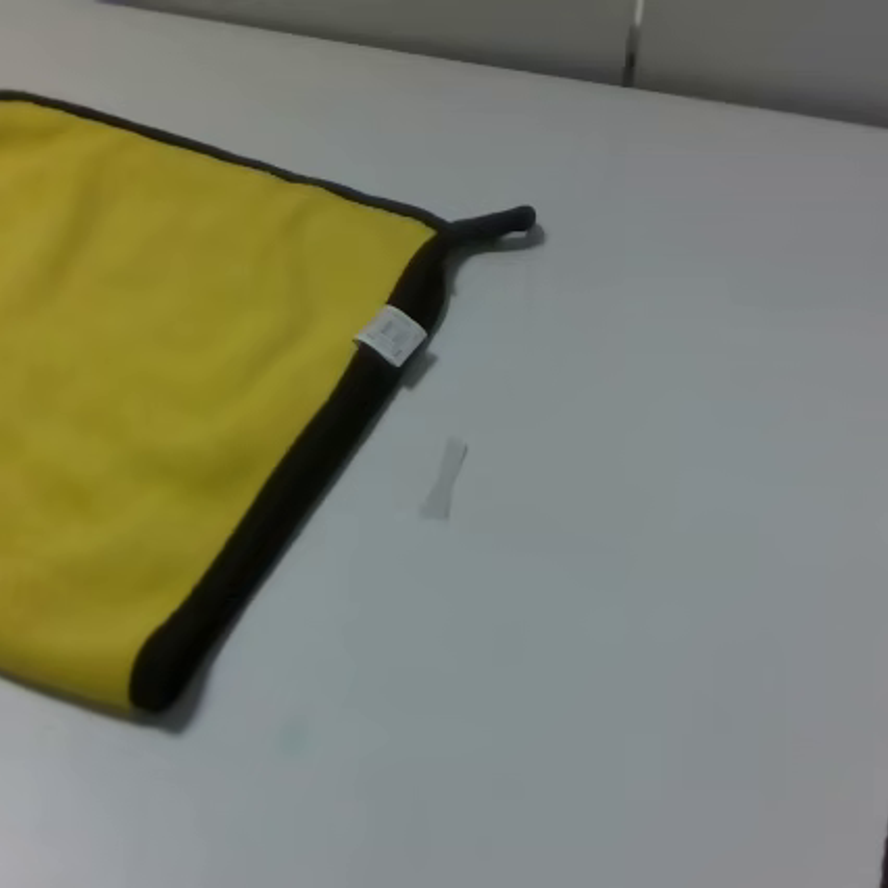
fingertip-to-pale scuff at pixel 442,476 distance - 367 millimetres.
